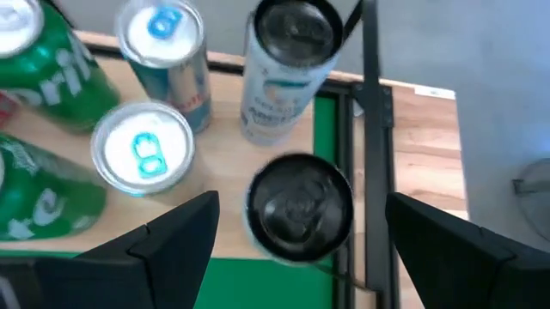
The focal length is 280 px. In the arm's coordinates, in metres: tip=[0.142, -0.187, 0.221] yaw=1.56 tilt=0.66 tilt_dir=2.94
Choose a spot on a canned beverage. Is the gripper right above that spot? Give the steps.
Canned beverage: pixel (299, 206)
Spot straight below the gripper: (292, 209)
Gap right in the picture ≈ 0.003 m
Gap up in the picture ≈ 0.001 m
Picture right, in the arm's axes = (cos(yaw), sin(yaw)) = (cos(1.56), sin(1.56)) = (0.011, 1.000)
Picture up, in the arm's axes = (-sin(yaw), cos(yaw)) = (-1.000, 0.011)
Move = gap right * picture right + gap up * picture up = 0.003 * (0.011, 1.000) + 0.001 * (-1.000, 0.011) = (-0.001, 0.003) m
Target = tip + move = (0.142, -0.187) + (-0.001, 0.003) = (0.141, -0.184) m
Length of the move = sqrt((-0.001)^2 + 0.003^2) = 0.003 m
Lined up (within 0.02 m)? 0.003 < 0.02, so yes
